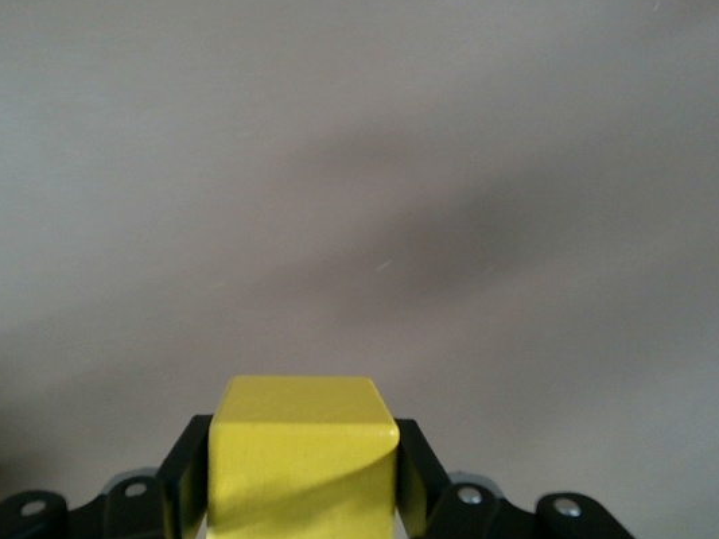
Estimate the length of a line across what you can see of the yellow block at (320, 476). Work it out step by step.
True span ≈ 5.2 cm
Endpoints: (209, 475), (393, 478)
Span in the image = √((393 - 209)² + (478 - 475)²) = 184 px
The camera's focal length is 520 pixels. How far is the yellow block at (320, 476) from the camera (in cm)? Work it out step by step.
Distance from the camera = focal length × true span / span in the image = 520 × 5.2 / 184 = 14.7 cm
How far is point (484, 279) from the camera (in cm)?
42.9
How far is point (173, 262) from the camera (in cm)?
38.8
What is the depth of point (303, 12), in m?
0.358
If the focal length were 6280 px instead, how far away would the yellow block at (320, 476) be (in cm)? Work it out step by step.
Distance from the camera = focal length × true span / span in the image = 6280 × 5.2 / 184 = 177.5 cm
